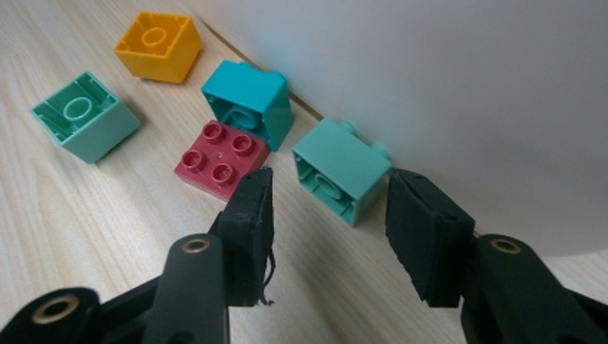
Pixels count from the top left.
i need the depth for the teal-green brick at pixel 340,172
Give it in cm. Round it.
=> Around 11 cm.
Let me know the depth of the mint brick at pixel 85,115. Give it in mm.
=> About 143 mm.
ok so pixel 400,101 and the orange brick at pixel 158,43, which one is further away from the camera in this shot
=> Farther: the orange brick at pixel 158,43
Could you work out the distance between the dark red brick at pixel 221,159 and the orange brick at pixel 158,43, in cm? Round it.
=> About 8 cm.
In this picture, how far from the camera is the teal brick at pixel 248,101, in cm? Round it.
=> Close to 13 cm.
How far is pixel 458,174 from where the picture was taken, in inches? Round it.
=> Its depth is about 3 in.
